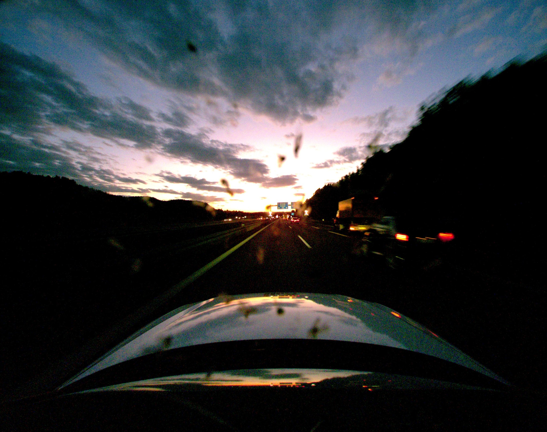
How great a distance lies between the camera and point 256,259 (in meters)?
7.23

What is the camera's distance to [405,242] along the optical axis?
508 cm

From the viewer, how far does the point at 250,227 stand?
934 inches

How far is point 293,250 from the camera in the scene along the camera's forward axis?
30.1 feet

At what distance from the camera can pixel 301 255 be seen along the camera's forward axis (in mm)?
7922

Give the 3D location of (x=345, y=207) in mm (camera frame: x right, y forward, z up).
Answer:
(5920, 17873, 670)

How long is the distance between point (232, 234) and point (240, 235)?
171cm

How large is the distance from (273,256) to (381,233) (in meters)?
3.78

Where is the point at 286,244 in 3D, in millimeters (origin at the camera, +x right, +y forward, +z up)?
(495, 10978, -1573)

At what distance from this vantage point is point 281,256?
7.65 metres

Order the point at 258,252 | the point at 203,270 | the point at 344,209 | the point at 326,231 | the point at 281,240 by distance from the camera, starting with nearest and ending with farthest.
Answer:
the point at 203,270 → the point at 258,252 → the point at 281,240 → the point at 344,209 → the point at 326,231

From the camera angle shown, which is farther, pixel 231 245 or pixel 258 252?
pixel 231 245

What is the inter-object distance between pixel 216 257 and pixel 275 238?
716 cm

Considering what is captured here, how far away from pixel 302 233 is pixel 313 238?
448cm

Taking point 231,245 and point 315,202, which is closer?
point 231,245

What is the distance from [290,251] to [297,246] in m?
1.65

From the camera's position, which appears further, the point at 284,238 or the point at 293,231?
the point at 293,231

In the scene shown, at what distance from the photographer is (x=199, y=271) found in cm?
577

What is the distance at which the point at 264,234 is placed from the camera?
17.1 m

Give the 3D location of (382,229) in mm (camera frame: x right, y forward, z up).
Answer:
(3258, 6360, -440)

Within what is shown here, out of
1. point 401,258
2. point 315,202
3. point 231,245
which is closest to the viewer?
point 401,258

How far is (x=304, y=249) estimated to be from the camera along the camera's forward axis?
30.8ft

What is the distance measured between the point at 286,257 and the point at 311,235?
30.9 ft
